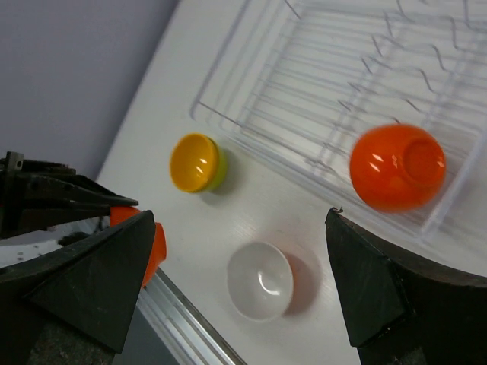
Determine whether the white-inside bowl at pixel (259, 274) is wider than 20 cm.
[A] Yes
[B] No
B
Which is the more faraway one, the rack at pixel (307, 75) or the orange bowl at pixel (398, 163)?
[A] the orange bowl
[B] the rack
B
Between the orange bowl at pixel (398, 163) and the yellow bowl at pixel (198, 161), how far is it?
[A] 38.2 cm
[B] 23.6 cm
A
